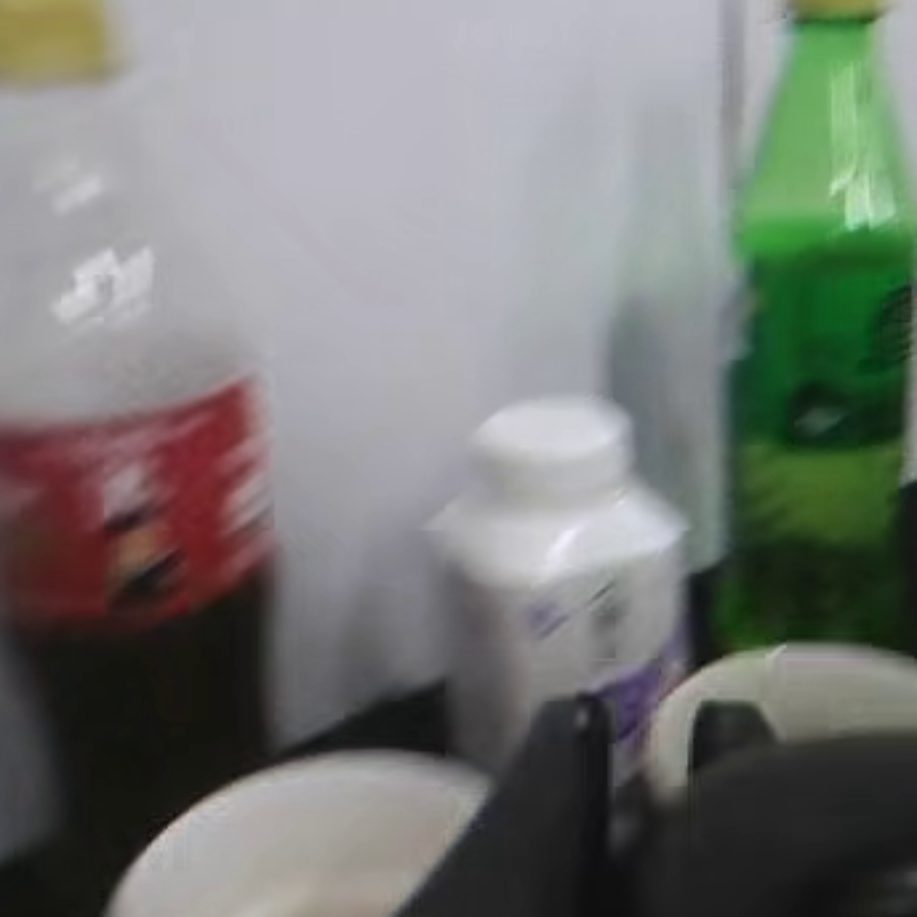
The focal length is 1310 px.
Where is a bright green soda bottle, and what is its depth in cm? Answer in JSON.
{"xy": [822, 302], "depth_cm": 38.4}
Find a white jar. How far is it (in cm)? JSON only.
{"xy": [561, 577], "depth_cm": 33.1}
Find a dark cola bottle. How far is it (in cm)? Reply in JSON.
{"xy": [107, 438], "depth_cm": 25.9}
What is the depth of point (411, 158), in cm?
39.5
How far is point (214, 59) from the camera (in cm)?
34.8
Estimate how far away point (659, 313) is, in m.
0.481
